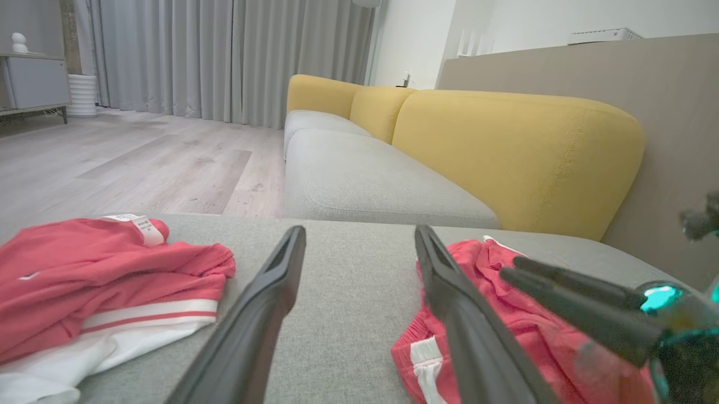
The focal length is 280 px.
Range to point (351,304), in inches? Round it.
10
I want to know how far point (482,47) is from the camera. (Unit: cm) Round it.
172
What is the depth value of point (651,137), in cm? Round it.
72
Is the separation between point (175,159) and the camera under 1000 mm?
No
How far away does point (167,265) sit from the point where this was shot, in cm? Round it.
21
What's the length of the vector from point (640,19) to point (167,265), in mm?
1618
